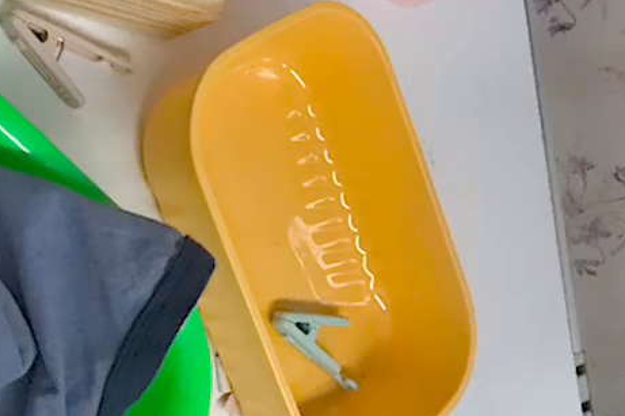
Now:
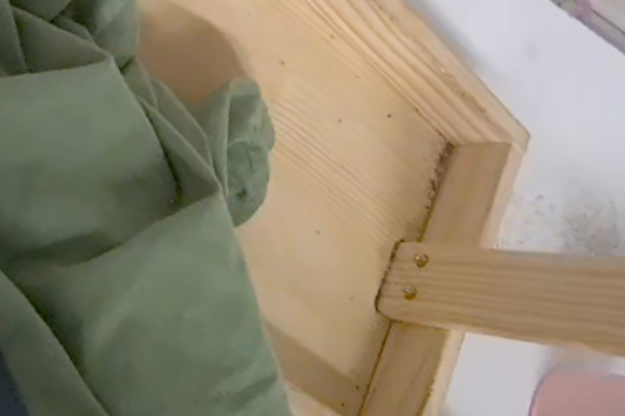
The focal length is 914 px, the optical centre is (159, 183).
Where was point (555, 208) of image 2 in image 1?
out of view
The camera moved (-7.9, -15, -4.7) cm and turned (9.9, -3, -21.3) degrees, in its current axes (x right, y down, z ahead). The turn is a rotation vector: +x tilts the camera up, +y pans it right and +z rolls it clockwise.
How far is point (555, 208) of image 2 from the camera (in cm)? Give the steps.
Same point in image 1: out of view, so can't triangulate
Depth ~ 71.3 cm
